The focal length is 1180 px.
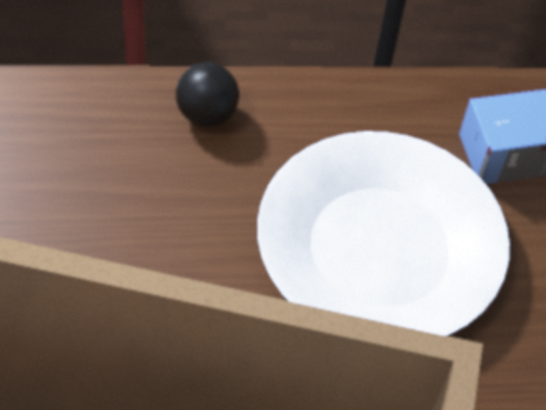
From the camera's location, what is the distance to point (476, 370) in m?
0.467

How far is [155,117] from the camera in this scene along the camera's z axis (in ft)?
2.650

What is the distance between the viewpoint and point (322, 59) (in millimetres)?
2046

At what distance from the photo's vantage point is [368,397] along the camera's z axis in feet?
1.674

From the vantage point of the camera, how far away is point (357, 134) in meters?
0.785
